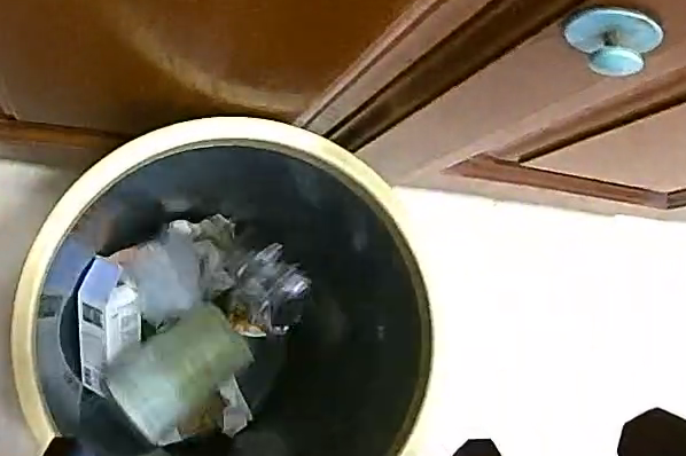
If the arm swaps the places of the pale floor tiles at pixel x=554, y=325 and the pale green plastic cylinder at pixel x=179, y=376, which way does the pale floor tiles at pixel x=554, y=325 travel in the image, right or left?
Answer: left
Sweeping your gaze from the left side of the picture, which of the pale floor tiles at pixel x=554, y=325 or the pale green plastic cylinder at pixel x=179, y=376 would you notice later?
Answer: the pale floor tiles
